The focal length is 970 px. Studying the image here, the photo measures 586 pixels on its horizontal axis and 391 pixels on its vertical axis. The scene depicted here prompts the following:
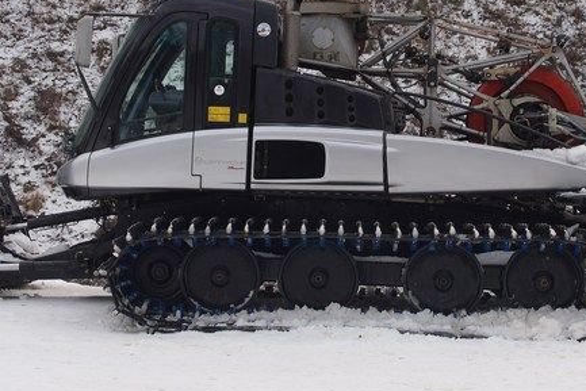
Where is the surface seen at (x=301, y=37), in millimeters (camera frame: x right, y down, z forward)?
(67, -1292, 7849)

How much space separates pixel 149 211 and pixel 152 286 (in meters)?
0.71

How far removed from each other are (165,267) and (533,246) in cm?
275

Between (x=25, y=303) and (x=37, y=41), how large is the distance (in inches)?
353

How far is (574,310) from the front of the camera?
7.24 meters

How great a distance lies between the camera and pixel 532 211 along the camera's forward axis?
7775 millimetres

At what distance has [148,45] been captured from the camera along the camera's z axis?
761 cm

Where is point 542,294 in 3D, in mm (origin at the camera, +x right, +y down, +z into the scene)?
(1850, 730, 7248)

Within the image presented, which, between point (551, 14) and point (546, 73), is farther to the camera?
point (551, 14)

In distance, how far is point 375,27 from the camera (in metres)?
8.52

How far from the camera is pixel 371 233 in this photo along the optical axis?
7.38 meters

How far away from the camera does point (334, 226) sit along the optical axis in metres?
7.55

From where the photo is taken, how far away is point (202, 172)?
294 inches

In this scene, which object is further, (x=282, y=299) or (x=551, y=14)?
(x=551, y=14)

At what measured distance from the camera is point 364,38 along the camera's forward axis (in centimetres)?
822

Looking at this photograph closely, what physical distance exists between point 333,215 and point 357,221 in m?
0.22

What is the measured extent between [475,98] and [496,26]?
790 centimetres

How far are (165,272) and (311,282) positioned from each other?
110cm

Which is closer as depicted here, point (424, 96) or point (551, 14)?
point (424, 96)

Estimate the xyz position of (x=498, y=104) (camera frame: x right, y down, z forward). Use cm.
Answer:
(175, -77, 818)

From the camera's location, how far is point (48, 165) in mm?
14360
